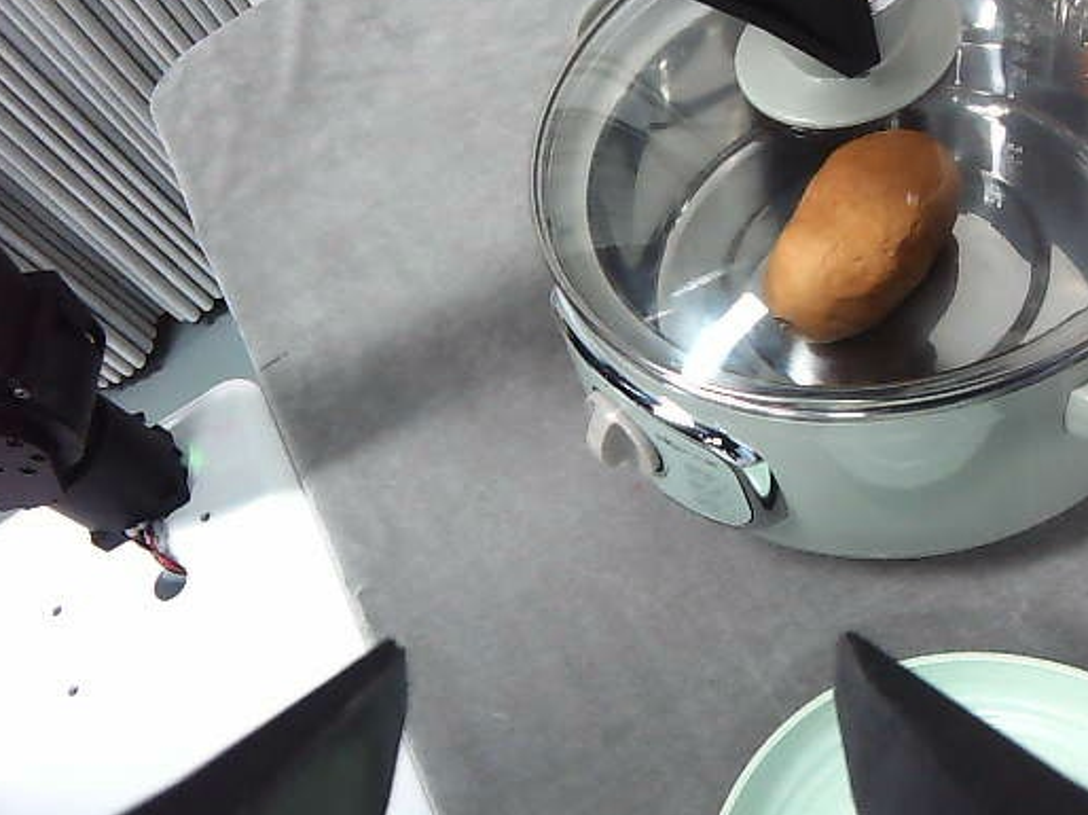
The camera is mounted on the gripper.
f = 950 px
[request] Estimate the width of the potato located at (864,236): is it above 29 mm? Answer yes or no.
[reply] Yes
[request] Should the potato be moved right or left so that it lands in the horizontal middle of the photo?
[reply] Left
